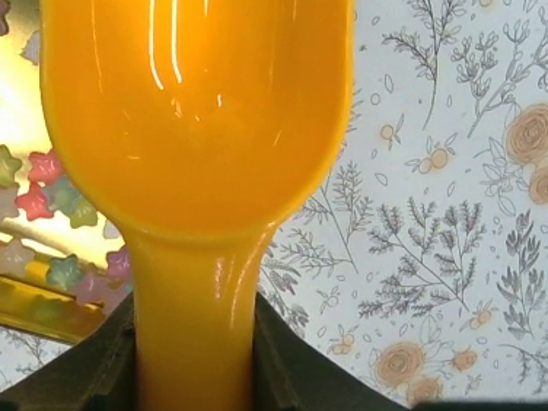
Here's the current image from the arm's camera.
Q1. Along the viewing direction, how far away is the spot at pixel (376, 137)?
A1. Roughly 0.352 m

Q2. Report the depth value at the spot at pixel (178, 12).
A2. Roughly 0.101 m

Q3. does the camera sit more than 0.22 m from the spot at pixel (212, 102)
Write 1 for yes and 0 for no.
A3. 0

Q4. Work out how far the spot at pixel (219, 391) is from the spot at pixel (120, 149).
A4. Roughly 0.045 m

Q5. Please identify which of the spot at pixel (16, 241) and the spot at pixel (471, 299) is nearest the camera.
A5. The spot at pixel (16, 241)

